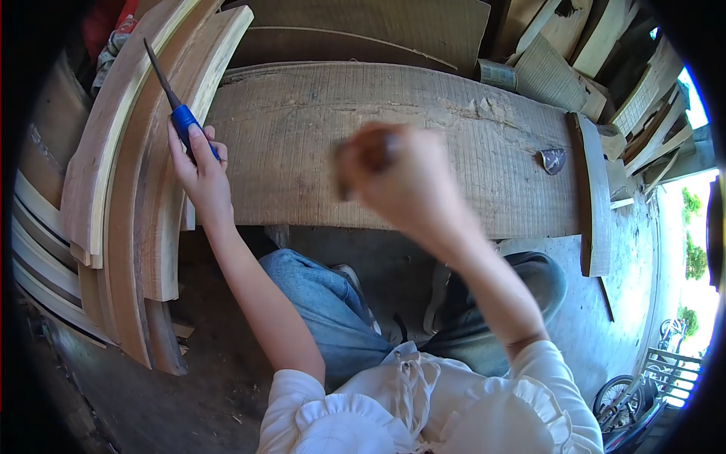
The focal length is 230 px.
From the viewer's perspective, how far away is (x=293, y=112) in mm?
334

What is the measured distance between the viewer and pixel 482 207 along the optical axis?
35.9 centimetres

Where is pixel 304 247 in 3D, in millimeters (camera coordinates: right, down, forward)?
(-178, 38, 643)

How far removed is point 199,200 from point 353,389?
0.975 feet

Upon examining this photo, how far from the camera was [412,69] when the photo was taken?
1.156 feet

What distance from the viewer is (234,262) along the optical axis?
212 millimetres

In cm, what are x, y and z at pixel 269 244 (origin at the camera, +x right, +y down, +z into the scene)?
(-21.6, 2.3, 48.2)

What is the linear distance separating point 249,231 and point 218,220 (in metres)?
0.264

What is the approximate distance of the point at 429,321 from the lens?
0.636 m

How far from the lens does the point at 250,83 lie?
0.328 metres

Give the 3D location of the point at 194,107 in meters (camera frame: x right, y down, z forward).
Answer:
(-0.239, -0.176, 0.218)

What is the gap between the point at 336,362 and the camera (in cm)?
33.5

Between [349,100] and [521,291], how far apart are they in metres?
0.371

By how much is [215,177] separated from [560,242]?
110.5 centimetres

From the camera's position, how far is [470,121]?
36.1 centimetres

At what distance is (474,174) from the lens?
1.176 feet

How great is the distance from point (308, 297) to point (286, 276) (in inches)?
1.71
